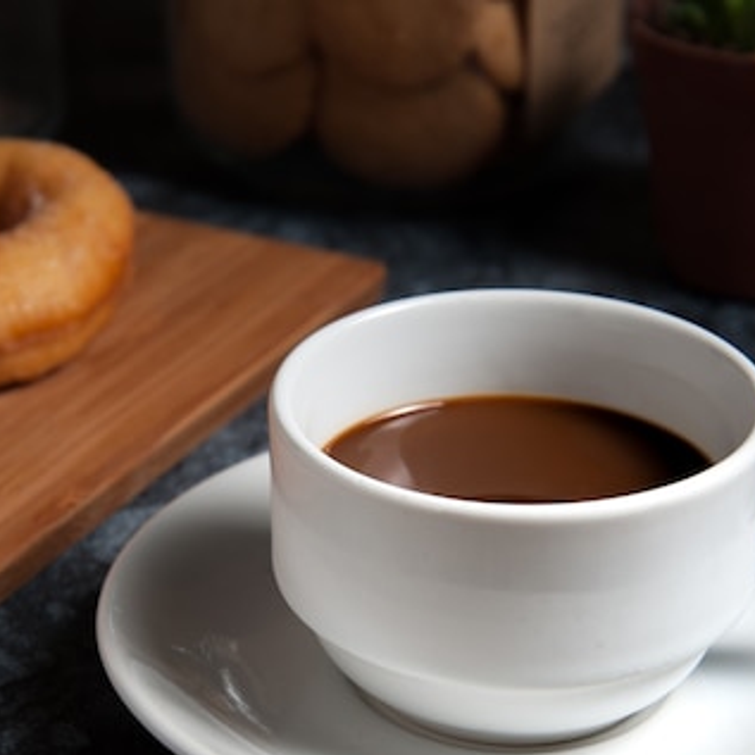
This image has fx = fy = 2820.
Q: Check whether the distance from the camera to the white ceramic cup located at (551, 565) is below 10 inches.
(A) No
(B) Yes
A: (A)
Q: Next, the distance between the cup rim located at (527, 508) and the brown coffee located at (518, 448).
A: 2 inches
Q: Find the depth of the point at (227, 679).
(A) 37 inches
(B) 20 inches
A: (B)
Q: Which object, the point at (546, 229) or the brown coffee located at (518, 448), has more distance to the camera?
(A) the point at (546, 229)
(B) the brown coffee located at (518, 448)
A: (A)
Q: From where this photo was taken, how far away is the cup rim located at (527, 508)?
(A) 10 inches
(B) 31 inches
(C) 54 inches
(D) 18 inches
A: (D)
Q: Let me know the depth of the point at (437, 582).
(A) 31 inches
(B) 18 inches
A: (B)
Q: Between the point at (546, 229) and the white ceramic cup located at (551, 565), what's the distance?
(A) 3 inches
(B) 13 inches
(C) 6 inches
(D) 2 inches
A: (B)
